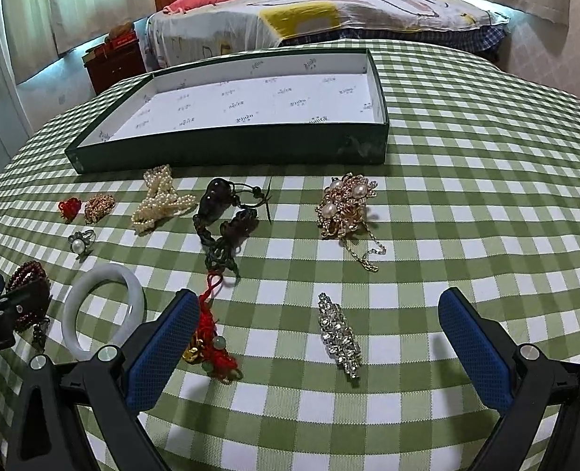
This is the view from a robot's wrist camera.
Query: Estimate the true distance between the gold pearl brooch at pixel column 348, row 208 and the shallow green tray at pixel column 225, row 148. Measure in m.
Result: 0.110
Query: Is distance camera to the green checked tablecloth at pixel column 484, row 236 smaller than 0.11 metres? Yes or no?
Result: no
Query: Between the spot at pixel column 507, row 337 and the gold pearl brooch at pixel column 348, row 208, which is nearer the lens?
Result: spot at pixel column 507, row 337
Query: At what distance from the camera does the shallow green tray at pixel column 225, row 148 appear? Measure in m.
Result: 0.214
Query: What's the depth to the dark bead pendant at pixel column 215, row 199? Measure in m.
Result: 0.188
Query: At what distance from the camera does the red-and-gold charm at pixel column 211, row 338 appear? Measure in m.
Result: 0.126
